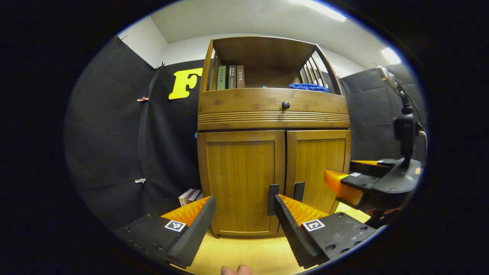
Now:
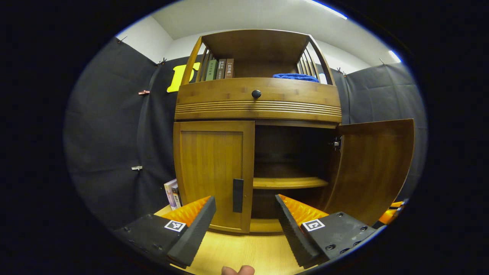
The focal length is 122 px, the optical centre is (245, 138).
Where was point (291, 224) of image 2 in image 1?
on the gripper
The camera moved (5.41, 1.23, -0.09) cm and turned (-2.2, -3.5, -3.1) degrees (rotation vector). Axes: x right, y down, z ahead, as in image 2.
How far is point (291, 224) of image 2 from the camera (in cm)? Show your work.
In image 1: it moves with the camera, so can't triangulate
Depth ≈ 5.9 cm
